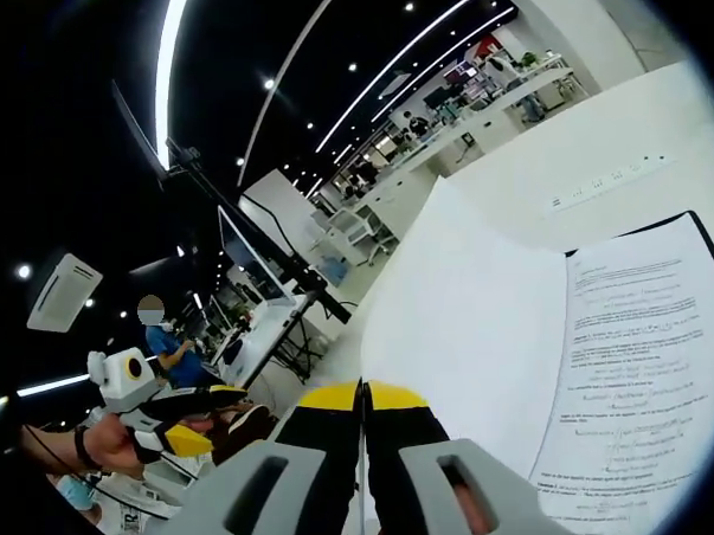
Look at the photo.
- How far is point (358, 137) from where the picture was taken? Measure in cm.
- 524.5 cm
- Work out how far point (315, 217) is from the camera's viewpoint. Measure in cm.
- 385.2 cm
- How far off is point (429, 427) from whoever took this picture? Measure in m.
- 0.066 m
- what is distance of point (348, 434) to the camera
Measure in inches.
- 2.5 in
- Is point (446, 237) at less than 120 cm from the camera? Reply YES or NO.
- YES
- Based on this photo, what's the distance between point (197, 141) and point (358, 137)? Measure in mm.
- 3686 mm
